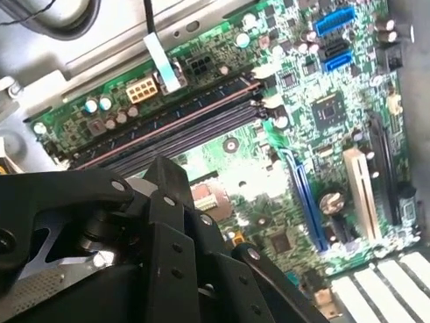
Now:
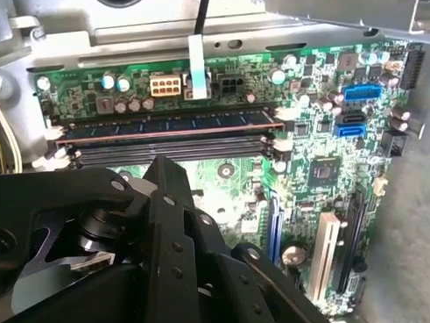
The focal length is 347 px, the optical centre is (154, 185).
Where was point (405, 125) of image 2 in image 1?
[394, 33]
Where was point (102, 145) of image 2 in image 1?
[109, 162]
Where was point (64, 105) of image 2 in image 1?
[64, 140]
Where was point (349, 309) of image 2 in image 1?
[416, 238]
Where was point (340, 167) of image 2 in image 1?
[344, 100]
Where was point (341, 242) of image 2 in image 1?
[376, 173]
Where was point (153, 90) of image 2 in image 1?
[132, 98]
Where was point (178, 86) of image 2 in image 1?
[152, 86]
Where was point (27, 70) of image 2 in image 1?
[24, 122]
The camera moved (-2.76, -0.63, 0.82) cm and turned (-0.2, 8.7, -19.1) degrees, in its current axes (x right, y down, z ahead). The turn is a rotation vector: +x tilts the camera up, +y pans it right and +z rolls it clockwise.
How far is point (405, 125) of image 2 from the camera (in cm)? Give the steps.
In image 1: (394, 33)
Lens distortion: small
Without the rotation = (394, 33) rotated by (0.2, -8.7, 19.1) degrees = (356, 117)
Shift in x = 356 - 405 = -49 px
Pixels from centre = 356 - 154 = 202 px
Depth = (focal length * move right - pixels from centre * move ahead) / shift = (347 * (-2.76) - 202 * 0.82) / (-49) = (-957.72 - 165.64) / (-49) = -1123.36 / (-49) = 22.9 cm
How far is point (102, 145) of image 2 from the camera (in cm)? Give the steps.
In image 1: (109, 162)
Lens distortion: small
Without the rotation = (109, 162) rotated by (0.2, -8.7, 19.1) degrees = (66, 137)
Shift in x = 66 - 102 = -36 px
Pixels from centre = 66 - 154 = -88 px
Depth = (focal length * move right - pixels from centre * move ahead) / shift = (347 * (-2.76) - (-88) * 0.82) / (-36) = (-957.72 - (-72.16)) / (-36) = -885.56 / (-36) = 24.6 cm
